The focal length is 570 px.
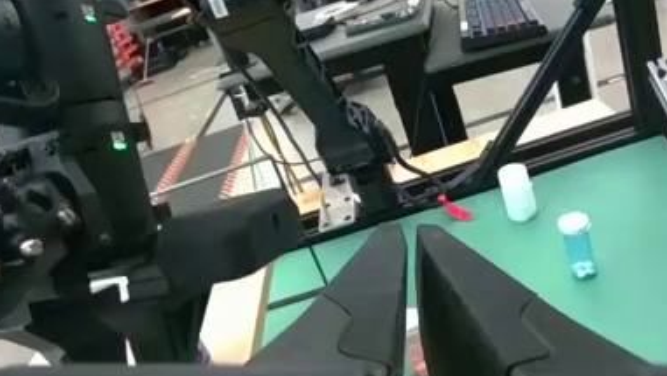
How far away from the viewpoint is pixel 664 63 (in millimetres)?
641

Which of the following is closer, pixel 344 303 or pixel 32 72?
pixel 344 303

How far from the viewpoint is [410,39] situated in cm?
106.9

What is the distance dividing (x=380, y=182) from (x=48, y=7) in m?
0.531

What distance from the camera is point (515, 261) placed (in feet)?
1.939

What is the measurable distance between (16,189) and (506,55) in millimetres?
944

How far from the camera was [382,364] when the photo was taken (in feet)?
0.192

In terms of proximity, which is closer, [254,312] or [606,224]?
[254,312]

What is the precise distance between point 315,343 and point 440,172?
0.744 meters

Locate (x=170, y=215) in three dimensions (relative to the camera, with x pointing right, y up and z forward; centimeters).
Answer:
(-7.6, -1.3, 26.9)

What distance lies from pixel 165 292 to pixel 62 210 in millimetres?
52

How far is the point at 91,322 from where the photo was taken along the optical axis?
268mm

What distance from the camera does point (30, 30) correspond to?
23.1 cm

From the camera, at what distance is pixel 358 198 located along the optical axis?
2.517 feet

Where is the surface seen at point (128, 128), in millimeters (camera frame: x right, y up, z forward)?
(-95, 28, 266)

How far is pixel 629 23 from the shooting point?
627 mm

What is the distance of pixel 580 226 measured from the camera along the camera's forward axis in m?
0.518

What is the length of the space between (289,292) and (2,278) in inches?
19.78

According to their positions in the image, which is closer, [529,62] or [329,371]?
[329,371]

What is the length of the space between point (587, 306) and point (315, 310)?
0.499m

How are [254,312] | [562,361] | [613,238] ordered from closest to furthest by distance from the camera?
[562,361] → [254,312] → [613,238]

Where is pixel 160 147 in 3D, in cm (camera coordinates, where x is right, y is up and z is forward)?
(-119.6, 28.4, 397.2)

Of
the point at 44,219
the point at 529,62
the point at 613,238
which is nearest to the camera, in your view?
the point at 44,219
